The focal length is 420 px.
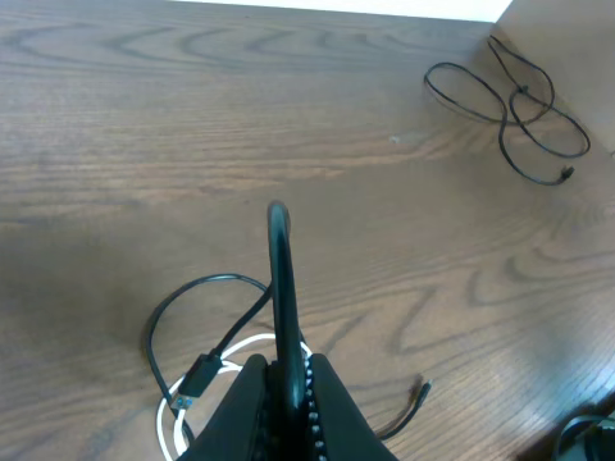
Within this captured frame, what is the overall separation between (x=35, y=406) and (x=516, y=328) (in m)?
0.52

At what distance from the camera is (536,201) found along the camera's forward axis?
68.6 centimetres

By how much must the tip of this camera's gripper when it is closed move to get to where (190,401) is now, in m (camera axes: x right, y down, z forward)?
(-0.092, 0.108, 0.245)

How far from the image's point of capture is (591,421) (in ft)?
1.59

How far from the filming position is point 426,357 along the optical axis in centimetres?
45.6

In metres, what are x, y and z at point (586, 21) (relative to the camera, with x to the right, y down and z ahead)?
(0.564, -0.425, 0.864)

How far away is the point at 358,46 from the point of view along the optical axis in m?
0.73

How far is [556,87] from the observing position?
93.5cm

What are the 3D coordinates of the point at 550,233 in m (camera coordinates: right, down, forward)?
(0.374, 0.005, 0.658)

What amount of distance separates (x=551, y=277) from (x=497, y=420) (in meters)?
0.25

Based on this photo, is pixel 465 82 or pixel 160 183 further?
pixel 465 82

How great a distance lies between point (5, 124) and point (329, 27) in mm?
532

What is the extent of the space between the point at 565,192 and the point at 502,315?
33.4 centimetres

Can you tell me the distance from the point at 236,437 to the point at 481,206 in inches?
24.78

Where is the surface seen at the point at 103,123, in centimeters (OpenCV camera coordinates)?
(-22.9, -12.0, 45.3)

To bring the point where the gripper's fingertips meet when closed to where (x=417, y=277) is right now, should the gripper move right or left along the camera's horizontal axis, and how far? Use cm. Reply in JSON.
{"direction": "right", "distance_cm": 13.7}

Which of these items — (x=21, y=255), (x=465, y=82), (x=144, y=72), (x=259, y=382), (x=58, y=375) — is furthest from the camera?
(x=465, y=82)

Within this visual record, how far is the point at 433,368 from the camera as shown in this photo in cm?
45.3

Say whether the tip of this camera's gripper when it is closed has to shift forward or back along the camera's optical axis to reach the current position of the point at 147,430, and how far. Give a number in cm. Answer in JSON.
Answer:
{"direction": "forward", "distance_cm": 22.8}

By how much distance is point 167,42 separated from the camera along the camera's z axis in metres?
0.56

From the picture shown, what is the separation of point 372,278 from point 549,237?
0.34 meters

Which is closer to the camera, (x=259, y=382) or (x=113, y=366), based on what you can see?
(x=259, y=382)

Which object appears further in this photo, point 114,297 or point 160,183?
point 160,183

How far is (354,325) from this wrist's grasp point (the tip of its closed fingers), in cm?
35.9

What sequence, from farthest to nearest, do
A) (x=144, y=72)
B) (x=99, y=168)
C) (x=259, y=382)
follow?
1. (x=144, y=72)
2. (x=99, y=168)
3. (x=259, y=382)

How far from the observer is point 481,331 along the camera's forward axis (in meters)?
0.51

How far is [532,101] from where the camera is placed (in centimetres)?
86.5
